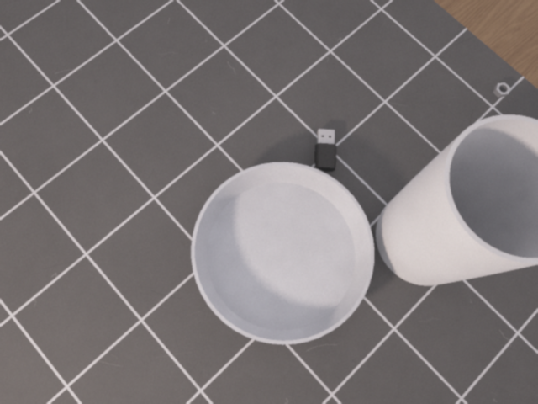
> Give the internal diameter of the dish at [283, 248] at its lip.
about 11.4 centimeters
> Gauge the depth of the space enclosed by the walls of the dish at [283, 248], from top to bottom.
about 1.9 centimeters
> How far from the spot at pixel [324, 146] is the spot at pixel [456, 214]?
about 14.1 centimeters
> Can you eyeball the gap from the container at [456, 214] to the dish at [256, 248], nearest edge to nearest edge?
about 0.8 centimeters
